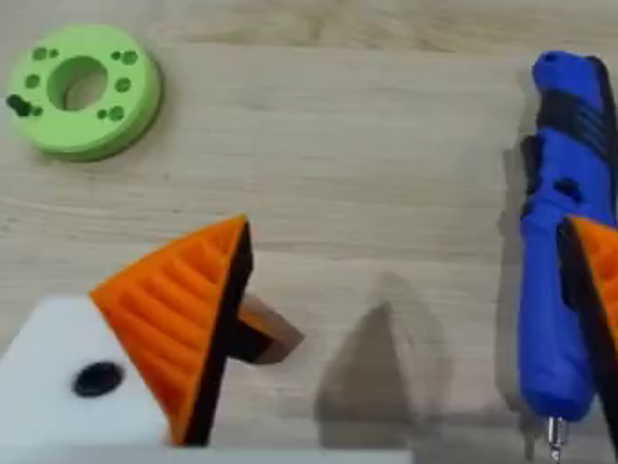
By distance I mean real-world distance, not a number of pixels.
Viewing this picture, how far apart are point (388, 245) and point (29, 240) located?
214 mm

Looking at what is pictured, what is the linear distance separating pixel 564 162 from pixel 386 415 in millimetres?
167

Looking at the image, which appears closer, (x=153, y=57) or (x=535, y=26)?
(x=535, y=26)

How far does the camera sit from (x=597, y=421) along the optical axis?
1.116 feet

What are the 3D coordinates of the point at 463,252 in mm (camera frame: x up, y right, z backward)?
(-12, 89, -375)

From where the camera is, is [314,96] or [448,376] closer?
[448,376]

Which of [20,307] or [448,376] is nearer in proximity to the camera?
[448,376]

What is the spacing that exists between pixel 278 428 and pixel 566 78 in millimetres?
251

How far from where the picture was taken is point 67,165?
1.414ft

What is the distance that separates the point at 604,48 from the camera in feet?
1.294

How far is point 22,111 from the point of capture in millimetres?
422

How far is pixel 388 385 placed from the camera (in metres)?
0.363

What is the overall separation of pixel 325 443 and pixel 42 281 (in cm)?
19.0

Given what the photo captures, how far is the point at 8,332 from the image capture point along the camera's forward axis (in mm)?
407

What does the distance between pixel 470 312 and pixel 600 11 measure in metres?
0.215

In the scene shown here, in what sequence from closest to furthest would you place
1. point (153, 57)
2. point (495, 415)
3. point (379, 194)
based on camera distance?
point (495, 415) → point (379, 194) → point (153, 57)

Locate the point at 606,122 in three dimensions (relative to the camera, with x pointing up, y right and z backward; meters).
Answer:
(0.060, 0.164, -0.347)

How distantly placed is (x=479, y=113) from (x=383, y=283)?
121 millimetres

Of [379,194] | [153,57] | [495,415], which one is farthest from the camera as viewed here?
[153,57]

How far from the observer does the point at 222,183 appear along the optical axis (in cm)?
41.1

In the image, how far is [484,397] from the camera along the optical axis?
353 mm

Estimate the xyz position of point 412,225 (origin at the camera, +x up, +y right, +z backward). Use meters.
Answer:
(0.004, 0.061, -0.384)

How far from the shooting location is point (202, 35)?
0.443 meters
